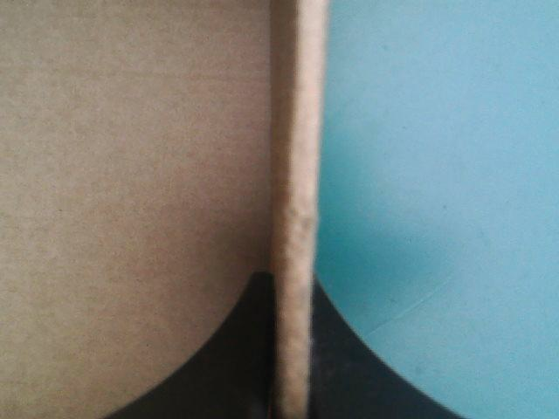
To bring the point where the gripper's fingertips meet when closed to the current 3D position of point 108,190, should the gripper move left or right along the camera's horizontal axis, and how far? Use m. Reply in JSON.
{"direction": "left", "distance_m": 0.061}

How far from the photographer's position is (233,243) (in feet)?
0.505

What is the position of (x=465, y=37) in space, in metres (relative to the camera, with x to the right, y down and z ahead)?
(0.066, -0.053, 0.153)

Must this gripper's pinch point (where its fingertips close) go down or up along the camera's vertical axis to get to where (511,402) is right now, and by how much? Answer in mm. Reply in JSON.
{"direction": "down", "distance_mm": 47}

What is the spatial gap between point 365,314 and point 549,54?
0.371 ft

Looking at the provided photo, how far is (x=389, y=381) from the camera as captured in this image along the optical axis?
70 mm

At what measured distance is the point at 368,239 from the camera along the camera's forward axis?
0.162 m

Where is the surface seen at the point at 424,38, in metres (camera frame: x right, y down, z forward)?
(0.051, -0.053, 0.154)

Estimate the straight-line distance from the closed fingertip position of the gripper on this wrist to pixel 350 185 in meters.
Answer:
0.057

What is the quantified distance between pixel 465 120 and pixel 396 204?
0.038 metres

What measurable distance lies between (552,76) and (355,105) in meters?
0.068

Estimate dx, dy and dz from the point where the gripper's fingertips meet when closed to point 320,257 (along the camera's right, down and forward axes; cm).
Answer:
(1.5, -0.6, 4.1)

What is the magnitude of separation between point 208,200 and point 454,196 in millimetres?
89

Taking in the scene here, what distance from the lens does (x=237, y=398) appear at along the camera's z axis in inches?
2.50

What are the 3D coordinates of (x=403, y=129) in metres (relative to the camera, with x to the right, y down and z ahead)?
(0.046, -0.022, 0.157)

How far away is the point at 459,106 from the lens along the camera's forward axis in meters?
0.155

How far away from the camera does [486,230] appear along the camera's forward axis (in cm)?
15.8

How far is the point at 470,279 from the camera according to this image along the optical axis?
16.0 centimetres

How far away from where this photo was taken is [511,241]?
15.7 cm

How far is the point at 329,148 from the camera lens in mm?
160

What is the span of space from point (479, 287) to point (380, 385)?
0.353ft

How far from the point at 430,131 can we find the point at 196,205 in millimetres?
88
